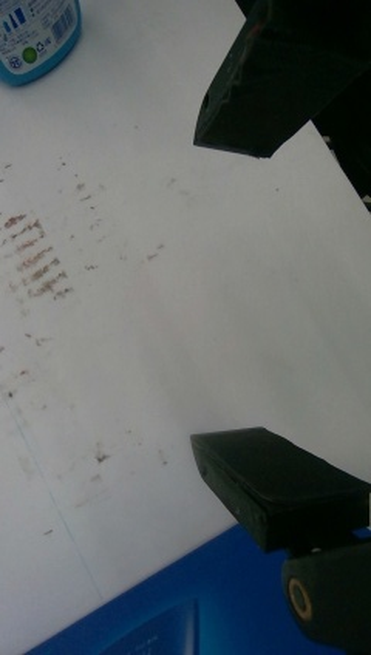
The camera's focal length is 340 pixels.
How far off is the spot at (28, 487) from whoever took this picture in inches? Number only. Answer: 8.7
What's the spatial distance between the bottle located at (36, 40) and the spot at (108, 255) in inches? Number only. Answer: 6.3
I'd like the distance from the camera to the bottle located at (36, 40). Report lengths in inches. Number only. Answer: 9.3
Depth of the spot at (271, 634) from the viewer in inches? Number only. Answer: 5.1
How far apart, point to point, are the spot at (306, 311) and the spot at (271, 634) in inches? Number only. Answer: 7.1
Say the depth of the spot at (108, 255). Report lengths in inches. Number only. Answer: 9.6
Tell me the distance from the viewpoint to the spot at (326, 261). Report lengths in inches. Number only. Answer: 9.8
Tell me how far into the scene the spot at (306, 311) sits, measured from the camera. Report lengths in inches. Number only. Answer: 9.6
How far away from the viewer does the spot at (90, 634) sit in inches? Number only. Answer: 7.5
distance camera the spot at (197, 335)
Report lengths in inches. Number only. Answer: 9.4
